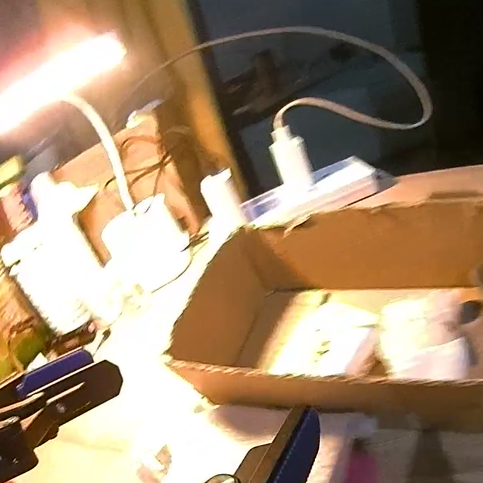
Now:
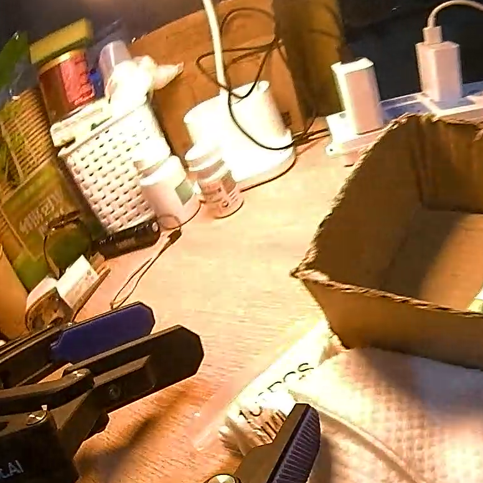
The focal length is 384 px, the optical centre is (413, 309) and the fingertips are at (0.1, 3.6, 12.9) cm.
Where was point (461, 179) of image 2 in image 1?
[287, 267]
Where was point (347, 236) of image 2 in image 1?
[200, 328]
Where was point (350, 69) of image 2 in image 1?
[215, 182]
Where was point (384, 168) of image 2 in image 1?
[226, 271]
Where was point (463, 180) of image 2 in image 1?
[289, 267]
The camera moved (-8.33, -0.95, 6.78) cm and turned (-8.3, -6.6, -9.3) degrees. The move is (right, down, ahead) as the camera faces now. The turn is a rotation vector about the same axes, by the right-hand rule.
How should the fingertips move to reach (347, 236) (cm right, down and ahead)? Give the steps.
Match in image 1: (200, 328)
Lens distortion: too large to triangulate
Depth by eye ~ 16.8 cm
Right of the camera = (x - centre x) * depth / focal length = (347 - 413) * 16.8 / 384 = -2.9 cm
Down from the camera = (y - centre y) * depth / focal length = (236 - 309) * 16.8 / 384 = -3.2 cm
Offset = (right, down, depth) - fingertips = (-2.9, -3.2, 16.8) - (0.1, 3.6, 12.9) = (-3.0, -6.8, 3.9) cm
Between the fingers? no
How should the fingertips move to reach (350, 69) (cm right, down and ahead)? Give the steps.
Match in image 1: (215, 182)
Lens distortion: too large to triangulate
Depth by eye ~ 25.4 cm
Right of the camera ~ -4.9 cm
Down from the camera ~ -18.6 cm
Offset = (right, down, depth) - fingertips = (-4.9, -18.6, 25.4) - (0.1, 3.6, 12.9) = (-5.0, -22.2, 12.5) cm
Between the fingers? no
